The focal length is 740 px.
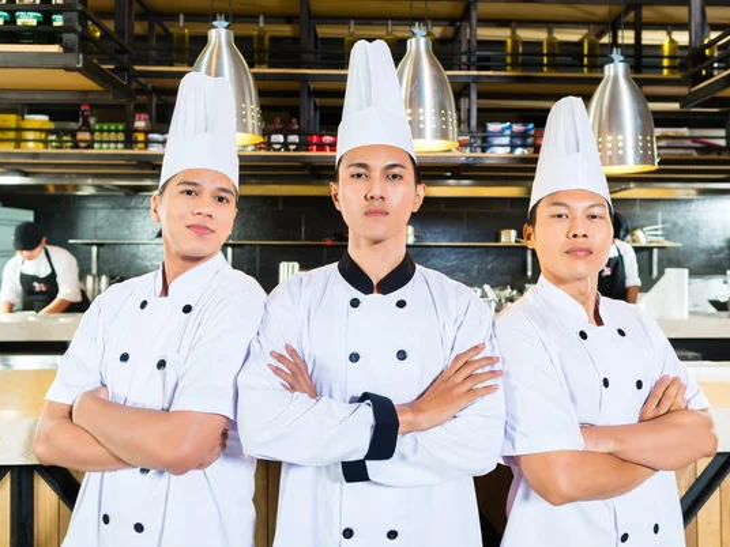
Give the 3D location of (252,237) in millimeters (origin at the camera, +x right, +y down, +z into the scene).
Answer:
(-941, -302, 6241)

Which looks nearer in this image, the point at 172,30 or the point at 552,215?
the point at 552,215

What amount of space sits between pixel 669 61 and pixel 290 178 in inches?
101

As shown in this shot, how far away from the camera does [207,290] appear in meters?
1.65

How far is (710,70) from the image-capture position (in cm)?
277

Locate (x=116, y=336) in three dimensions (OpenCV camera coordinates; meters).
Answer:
(-0.54, 0.14, 1.64)

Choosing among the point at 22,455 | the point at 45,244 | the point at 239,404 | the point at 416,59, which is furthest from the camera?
the point at 45,244

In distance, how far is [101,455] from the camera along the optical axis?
1.51 metres

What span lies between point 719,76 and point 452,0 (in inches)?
71.4

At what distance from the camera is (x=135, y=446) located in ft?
4.77

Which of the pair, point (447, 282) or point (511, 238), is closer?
point (447, 282)

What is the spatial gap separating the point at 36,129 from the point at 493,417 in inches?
133

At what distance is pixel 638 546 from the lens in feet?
5.09

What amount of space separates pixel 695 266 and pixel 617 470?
18.0 feet

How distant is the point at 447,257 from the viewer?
6.26 m

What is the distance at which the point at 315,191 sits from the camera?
601 cm

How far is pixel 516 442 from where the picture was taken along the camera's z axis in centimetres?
149

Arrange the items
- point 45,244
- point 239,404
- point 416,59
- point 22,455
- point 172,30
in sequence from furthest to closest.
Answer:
1. point 45,244
2. point 172,30
3. point 416,59
4. point 22,455
5. point 239,404

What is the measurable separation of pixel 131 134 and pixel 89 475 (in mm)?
2760

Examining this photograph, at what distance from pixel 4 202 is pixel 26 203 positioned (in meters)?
0.21

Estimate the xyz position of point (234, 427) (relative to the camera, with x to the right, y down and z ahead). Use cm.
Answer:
(-28, 33, 159)

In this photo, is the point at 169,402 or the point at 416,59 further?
the point at 416,59

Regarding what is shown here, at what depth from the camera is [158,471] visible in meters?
1.55
